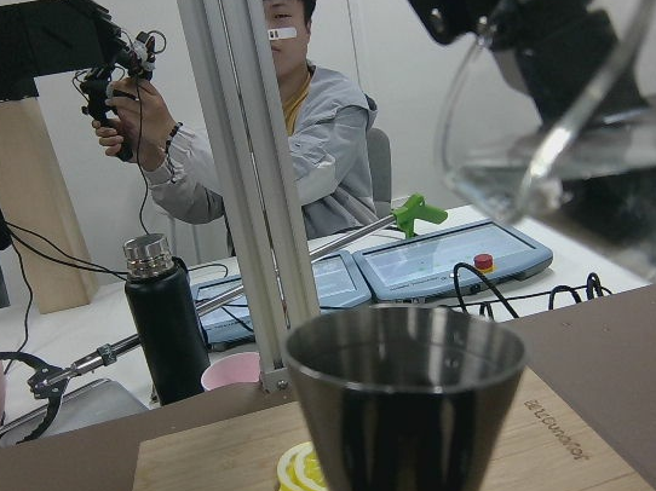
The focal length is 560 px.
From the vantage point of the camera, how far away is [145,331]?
0.66 m

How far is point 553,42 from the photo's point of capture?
0.412ft

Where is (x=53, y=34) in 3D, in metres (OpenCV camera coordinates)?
(-0.461, -0.356, 0.961)

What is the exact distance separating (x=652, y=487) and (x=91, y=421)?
1.891 ft

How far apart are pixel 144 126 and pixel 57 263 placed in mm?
305

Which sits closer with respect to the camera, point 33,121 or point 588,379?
point 588,379

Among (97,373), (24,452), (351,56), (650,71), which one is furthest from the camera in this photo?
(351,56)

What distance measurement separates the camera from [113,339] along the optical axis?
943 millimetres

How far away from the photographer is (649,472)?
37.0 centimetres

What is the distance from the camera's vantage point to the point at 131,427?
1.717 feet

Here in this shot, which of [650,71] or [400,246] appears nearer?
[650,71]

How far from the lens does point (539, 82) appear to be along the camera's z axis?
129 millimetres

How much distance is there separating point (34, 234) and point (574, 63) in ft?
3.59

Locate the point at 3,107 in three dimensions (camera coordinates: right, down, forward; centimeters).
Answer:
(-55.9, -23.9, 98.7)

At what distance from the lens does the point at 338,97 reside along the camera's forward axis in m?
1.24

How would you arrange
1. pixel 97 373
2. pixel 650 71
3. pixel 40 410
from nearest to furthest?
pixel 650 71 < pixel 40 410 < pixel 97 373

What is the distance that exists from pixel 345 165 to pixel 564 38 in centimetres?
109.7

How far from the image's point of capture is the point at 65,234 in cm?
107.7

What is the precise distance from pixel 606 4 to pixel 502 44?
0.082ft

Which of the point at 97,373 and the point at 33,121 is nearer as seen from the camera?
the point at 97,373

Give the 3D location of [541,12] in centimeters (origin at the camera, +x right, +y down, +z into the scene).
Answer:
(5.0, -5.4, 12.8)

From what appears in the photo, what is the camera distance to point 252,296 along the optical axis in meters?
0.50

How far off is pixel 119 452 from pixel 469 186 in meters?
0.45
